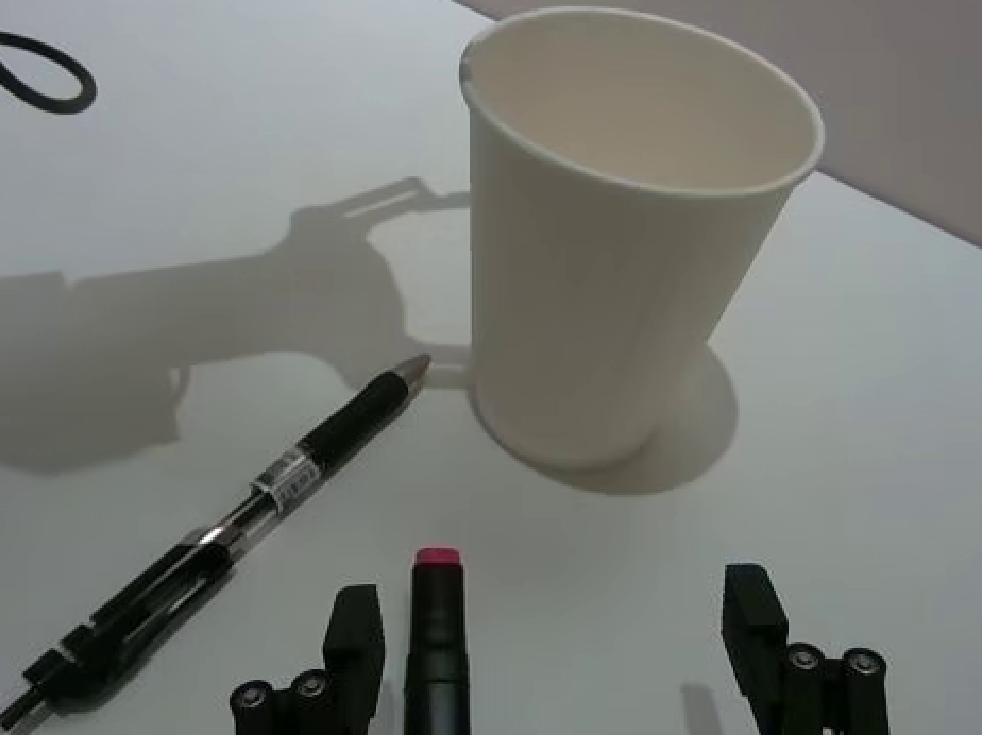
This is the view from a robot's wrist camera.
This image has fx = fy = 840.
Check whether the width of the pen holder is under 6 cm. Reply YES or NO.

NO

how long is the thing, the pen holder

~12.2 cm

Guess how far the pen holder is from the lens.

~18.0 cm

